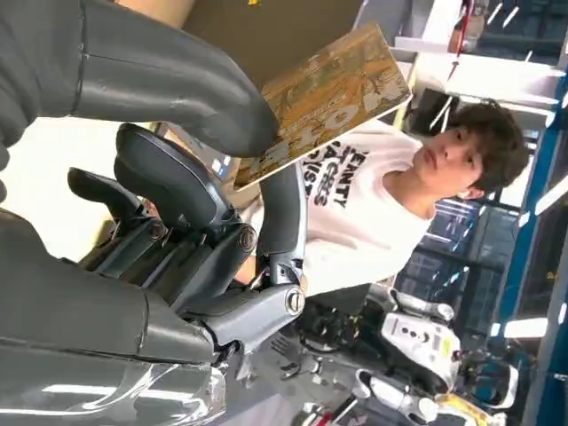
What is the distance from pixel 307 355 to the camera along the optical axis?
1.822 meters

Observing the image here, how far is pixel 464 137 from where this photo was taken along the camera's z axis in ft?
2.713

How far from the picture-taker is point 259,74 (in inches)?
16.49

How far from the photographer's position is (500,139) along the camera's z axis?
31.42 inches

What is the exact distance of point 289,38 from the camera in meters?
0.416

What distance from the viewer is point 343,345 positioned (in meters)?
1.852

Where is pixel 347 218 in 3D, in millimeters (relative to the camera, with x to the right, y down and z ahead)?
(162, 15, 996)

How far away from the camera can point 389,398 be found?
5.509ft

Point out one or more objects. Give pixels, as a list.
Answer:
- brown-gold card [327, 87]

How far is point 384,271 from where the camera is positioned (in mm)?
985

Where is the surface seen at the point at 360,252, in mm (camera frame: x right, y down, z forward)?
(188, 97, 952)
